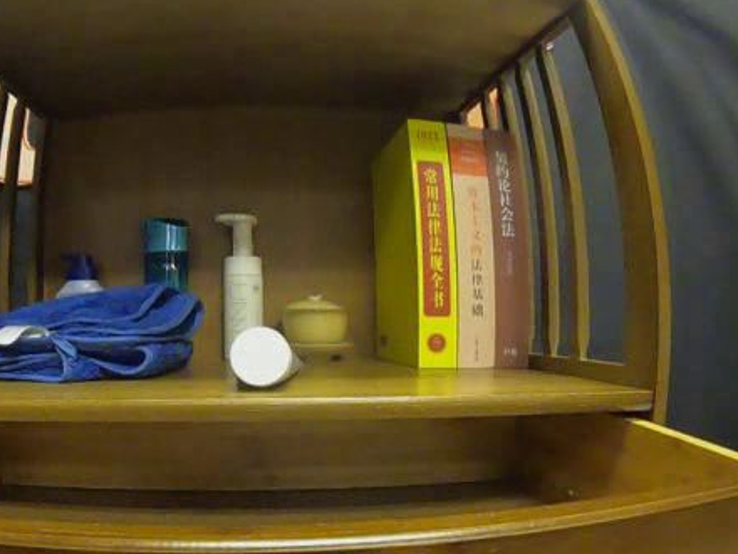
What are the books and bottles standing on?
They are standing on a wooden shelf above an open drawer.
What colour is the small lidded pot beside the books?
Yellow
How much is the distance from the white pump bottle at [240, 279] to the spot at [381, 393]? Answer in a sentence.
Taking depth into account, the white pump bottle at [240, 279] and the spot at [381, 393] are 0.373 m apart.
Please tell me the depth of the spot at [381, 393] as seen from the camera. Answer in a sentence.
The z-distance from the camera to the spot at [381, 393] is 0.354 m.
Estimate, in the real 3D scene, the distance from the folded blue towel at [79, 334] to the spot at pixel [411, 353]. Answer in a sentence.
The real-world distance between the folded blue towel at [79, 334] and the spot at pixel [411, 353] is approximately 0.331 m.
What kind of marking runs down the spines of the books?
Chinese characters
